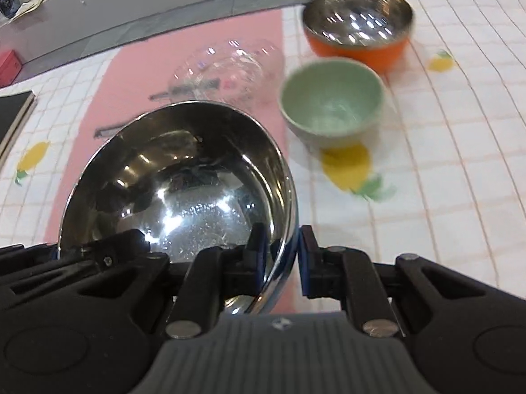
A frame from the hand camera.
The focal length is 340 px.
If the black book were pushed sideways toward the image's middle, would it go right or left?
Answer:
right
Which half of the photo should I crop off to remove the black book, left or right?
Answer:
left
